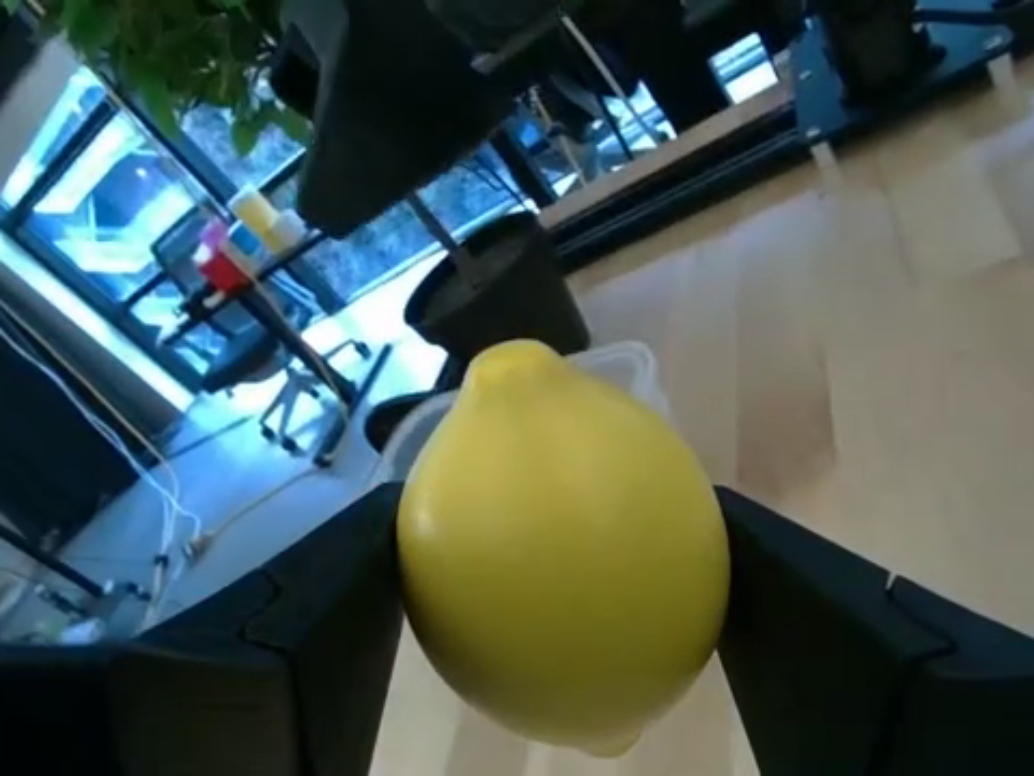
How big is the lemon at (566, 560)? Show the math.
Actual span ~ 4.5 cm
Endpoints: (413, 469), (713, 647)
Apparent span = sqrt((713 - 413)**2 + (647 - 469)**2) = 349 px
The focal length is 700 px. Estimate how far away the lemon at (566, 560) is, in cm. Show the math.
Distance = focal length * actual span / apparent span = 700 * 4.5 / 349 = 9.0 cm
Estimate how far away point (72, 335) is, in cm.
401.0
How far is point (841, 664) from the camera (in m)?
0.07
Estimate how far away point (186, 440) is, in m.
4.26
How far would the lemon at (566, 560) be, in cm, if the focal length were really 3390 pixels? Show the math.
Distance = focal length * actual span / apparent span = 3390 * 4.5 / 349 = 43.7 cm
